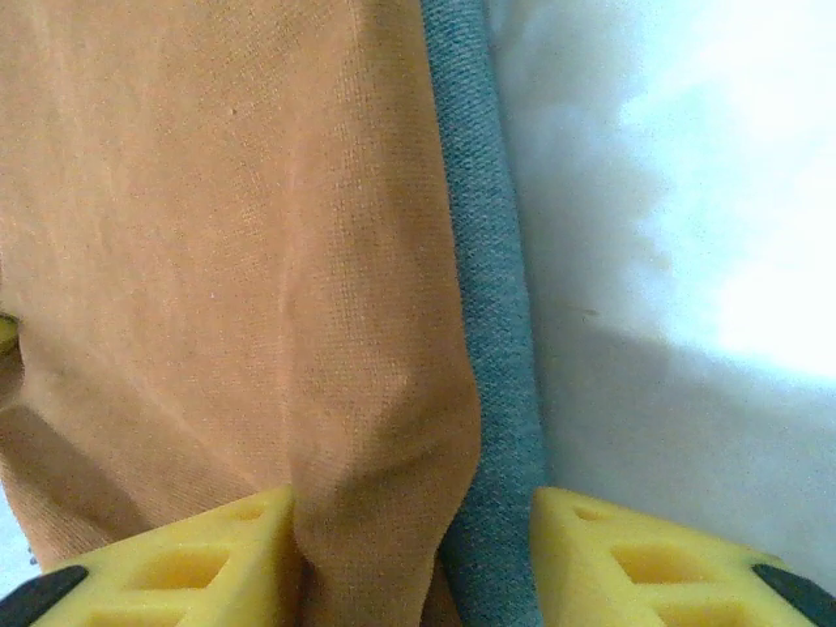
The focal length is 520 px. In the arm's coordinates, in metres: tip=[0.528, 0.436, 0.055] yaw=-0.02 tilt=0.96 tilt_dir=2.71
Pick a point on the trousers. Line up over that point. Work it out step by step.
Trousers: at (235, 261)
Going straight down, the gripper lands at: (421, 513)
Gap right in the image: about -0.072 m
Gap up in the image: about 0.046 m
Image right, in the arm's axes = (cos(yaw), sin(yaw)) = (cos(-0.02), sin(-0.02)) = (1.000, -0.020)
Image up, in the arm's axes = (-sin(yaw), cos(yaw)) = (0.020, 1.000)
Move = gap right * image right + gap up * image up = -0.072 * (1.000, -0.020) + 0.046 * (0.020, 1.000) = (-0.071, 0.047) m
Goal = tip + move = (0.528, 0.436) + (-0.071, 0.047) = (0.457, 0.483) m
Distance to move = sqrt((-0.071)^2 + 0.047^2) = 0.085 m
Already lined up (within 0.02 m)? 0.085 >= 0.02, so no
